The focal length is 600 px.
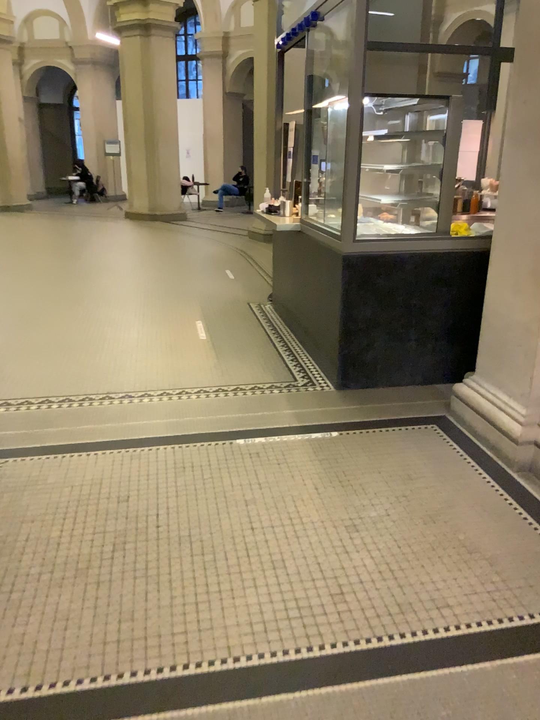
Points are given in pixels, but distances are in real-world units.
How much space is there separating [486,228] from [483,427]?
1.23 m

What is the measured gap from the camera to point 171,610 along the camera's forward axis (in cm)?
212

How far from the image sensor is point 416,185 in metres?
4.53

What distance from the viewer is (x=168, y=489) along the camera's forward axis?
288 centimetres

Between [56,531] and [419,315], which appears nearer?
[56,531]

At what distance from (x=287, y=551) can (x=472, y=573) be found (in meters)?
0.72

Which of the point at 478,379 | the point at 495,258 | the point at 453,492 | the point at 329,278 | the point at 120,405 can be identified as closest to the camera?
the point at 453,492

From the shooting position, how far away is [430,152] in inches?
163

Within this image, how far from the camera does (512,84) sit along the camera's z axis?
3.05 metres

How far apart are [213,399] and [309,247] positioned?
1.45m

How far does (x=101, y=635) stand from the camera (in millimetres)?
2004

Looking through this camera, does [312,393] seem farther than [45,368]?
No

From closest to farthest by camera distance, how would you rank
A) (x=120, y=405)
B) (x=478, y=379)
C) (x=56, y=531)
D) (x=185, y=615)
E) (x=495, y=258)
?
(x=185, y=615)
(x=56, y=531)
(x=495, y=258)
(x=478, y=379)
(x=120, y=405)

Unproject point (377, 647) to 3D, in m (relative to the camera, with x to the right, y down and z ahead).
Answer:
(0.35, 0.96, 1.96)

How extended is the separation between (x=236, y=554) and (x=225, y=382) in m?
1.95

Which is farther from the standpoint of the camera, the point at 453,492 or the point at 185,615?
the point at 453,492

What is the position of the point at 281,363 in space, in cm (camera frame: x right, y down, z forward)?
(10, 8, 464)

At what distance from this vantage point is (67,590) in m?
2.21

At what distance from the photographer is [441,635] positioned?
79.0 inches

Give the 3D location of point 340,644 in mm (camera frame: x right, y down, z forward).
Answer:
(235, 961, 1971)

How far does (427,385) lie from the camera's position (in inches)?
165

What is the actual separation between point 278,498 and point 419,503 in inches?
25.8

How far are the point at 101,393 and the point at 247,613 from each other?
7.54ft
